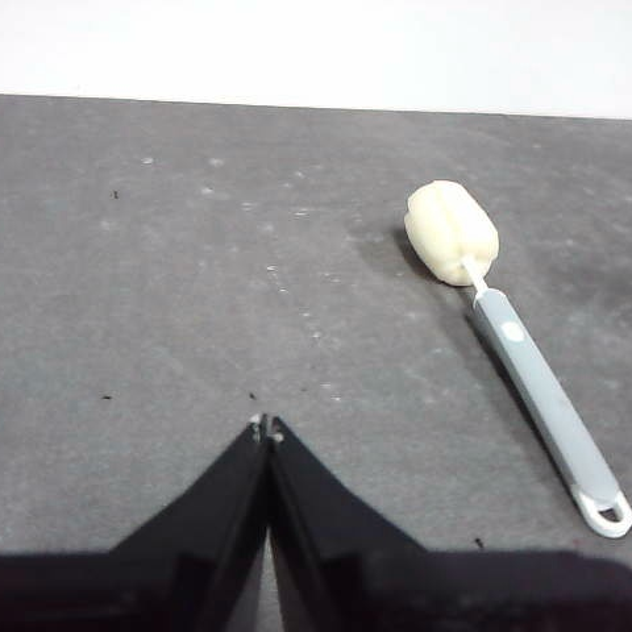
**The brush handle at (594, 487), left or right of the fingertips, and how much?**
From here, 14.6 cm right.

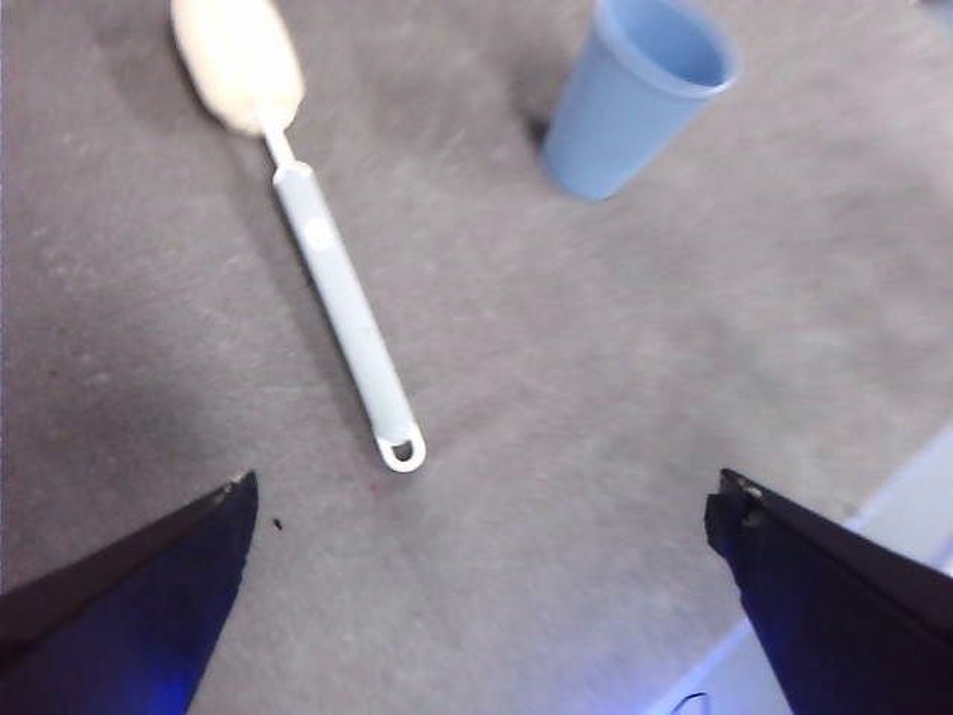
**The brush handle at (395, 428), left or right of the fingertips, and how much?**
From here, 4.3 cm left.

